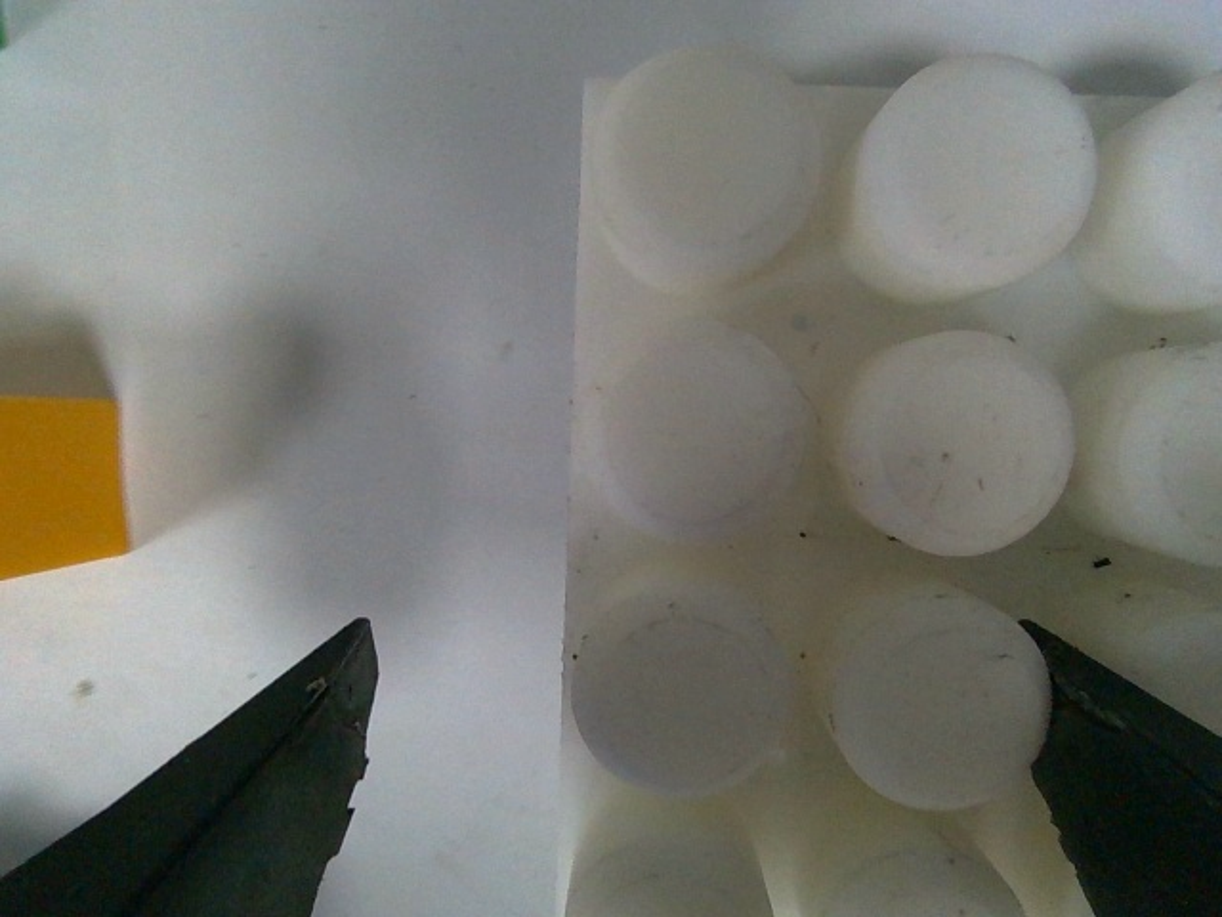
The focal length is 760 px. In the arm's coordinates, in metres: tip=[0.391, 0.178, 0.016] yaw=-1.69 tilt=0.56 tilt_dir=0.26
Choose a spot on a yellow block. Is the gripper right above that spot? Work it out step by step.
Yellow block: at (62, 463)
Going straight down, the gripper lands at: (671, 638)
Offset right in the picture ~ -0.110 m
Offset up in the picture ~ 0.021 m
Picture right, in the arm's axes = (cos(yaw), sin(yaw)) = (cos(-1.69), sin(-1.69)) = (-0.119, -0.993)
Picture up, in the arm's axes = (-sin(yaw), cos(yaw)) = (0.993, -0.119)
Move = offset right * picture right + offset up * picture up = -0.110 * (-0.119, -0.993) + 0.021 * (0.993, -0.119) = (0.034, 0.107) m
Target = tip + move = (0.391, 0.178) + (0.034, 0.107) = (0.425, 0.285) m
Distance to move = sqrt(0.034**2 + 0.107**2) = 0.112 m
Lined up (within 0.02 m)? 0.112 >= 0.02, so no
